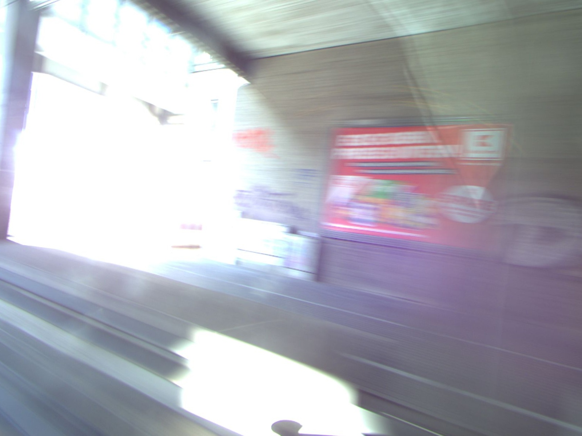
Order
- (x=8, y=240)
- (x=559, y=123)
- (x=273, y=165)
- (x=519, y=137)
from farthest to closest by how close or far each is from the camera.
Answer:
(x=273, y=165) > (x=8, y=240) > (x=519, y=137) > (x=559, y=123)

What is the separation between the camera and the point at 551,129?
1821mm

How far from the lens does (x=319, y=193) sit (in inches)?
371

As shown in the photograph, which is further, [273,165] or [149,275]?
[273,165]

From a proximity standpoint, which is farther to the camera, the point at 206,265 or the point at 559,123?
the point at 206,265

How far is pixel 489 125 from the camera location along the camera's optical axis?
6.37 ft

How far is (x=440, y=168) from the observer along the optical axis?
310 inches

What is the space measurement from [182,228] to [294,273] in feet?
13.3

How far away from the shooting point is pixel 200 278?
24.3 feet

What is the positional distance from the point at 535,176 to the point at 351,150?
728cm

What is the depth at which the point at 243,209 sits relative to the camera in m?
10.7

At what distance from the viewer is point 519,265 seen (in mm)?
1811

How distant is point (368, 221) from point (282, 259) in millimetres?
2419

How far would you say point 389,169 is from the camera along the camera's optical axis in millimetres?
8412

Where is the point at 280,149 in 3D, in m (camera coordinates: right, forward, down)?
(-0.30, 10.15, -1.84)

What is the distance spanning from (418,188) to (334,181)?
2053mm

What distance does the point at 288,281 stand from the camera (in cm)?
833

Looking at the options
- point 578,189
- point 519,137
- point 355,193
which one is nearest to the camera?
point 519,137

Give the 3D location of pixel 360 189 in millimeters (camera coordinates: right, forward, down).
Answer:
(1690, 8744, -668)

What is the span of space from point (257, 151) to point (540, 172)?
917 cm

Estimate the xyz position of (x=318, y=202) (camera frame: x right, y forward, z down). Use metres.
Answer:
(0.72, 9.41, -0.39)

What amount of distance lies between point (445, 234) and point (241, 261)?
5250 millimetres

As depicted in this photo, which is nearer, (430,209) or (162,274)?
(162,274)
